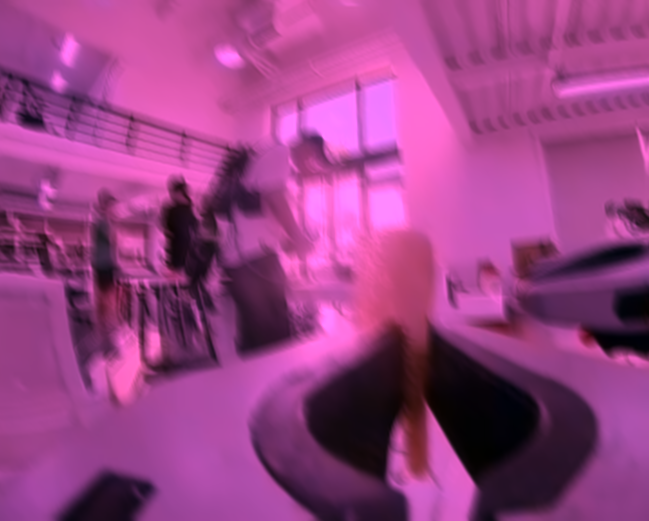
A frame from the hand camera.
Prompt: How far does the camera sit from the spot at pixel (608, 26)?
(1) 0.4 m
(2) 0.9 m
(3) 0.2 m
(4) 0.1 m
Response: 2

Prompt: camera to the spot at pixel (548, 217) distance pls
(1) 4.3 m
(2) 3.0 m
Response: 2

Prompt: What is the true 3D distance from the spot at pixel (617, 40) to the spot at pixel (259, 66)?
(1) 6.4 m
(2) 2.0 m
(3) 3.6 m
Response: 1

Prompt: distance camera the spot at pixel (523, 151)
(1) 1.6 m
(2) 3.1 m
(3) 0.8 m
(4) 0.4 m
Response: 2

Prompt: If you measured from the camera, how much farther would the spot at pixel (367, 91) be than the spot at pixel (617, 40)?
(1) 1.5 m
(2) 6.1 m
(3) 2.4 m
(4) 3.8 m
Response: 4

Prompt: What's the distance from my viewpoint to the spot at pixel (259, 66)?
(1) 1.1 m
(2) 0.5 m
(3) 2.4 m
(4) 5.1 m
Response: 4

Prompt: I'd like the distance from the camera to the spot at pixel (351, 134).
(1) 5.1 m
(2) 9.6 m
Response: 1

